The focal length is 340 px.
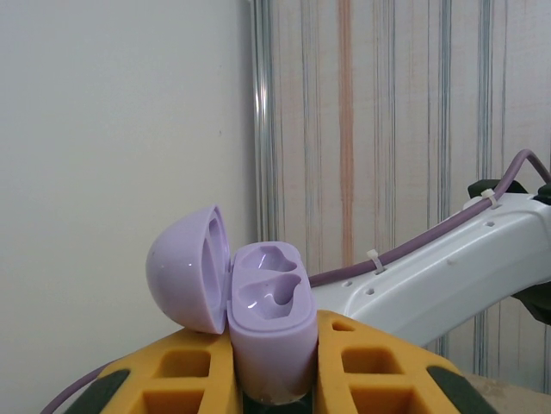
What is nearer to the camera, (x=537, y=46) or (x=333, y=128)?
(x=537, y=46)

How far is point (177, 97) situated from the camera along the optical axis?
80.9 cm

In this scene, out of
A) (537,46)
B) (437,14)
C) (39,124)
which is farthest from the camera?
(437,14)

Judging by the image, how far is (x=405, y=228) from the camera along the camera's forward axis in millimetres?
783

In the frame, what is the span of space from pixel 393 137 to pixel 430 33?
233 mm

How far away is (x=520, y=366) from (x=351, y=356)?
32.30 inches

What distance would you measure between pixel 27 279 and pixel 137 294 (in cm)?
22.0

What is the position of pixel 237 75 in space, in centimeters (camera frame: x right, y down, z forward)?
(-10.2, -37.6, 97.7)

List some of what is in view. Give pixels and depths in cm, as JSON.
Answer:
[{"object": "purple case", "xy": [269, 323], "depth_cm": 6.8}]

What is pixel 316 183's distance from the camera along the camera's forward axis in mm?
909

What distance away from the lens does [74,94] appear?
61.9 cm

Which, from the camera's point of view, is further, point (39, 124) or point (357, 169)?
point (357, 169)

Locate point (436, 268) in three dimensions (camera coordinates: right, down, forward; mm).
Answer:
(102, 39, 207)

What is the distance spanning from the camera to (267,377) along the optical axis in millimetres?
70

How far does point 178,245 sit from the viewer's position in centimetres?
7.1

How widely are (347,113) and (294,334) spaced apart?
2.764 feet

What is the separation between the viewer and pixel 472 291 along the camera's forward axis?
0.698 feet

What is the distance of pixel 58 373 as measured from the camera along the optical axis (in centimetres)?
61.8
